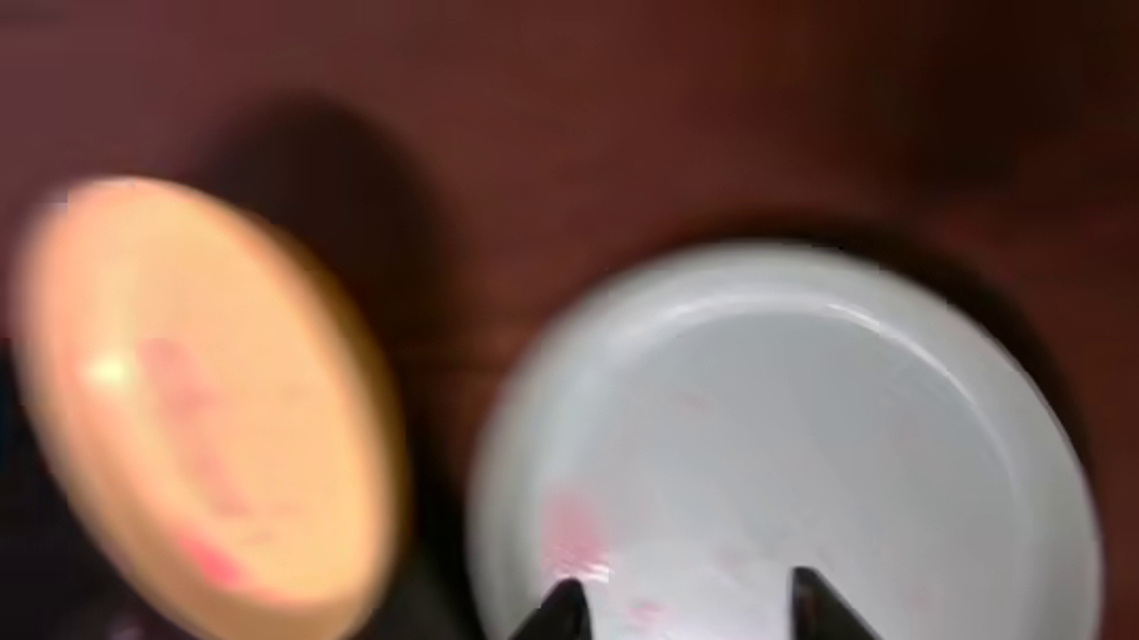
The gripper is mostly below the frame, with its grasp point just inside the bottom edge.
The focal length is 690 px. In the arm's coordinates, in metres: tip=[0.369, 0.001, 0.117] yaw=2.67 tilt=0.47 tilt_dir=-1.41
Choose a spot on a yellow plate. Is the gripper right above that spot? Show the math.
Yellow plate: pixel (203, 383)
Where the gripper would land: (786, 468)
Error right in the picture ~ -0.221 m
Error up in the picture ~ 0.022 m
Picture right, in the arm's axes = (cos(yaw), sin(yaw)) = (cos(2.67), sin(2.67)) = (-0.891, 0.454)
Picture up, in the arm's axes = (-sin(yaw), cos(yaw)) = (-0.454, -0.891)
Move = error right * picture right + error up * picture up = -0.221 * (-0.891, 0.454) + 0.022 * (-0.454, -0.891) = (0.187, -0.120) m
Goal = tip + move = (0.369, 0.001) + (0.187, -0.120) = (0.556, -0.119) m
Distance to move = sqrt(0.187**2 + (-0.120)**2) = 0.222 m
Lined up (within 0.02 m)? 0.222 >= 0.02, so no
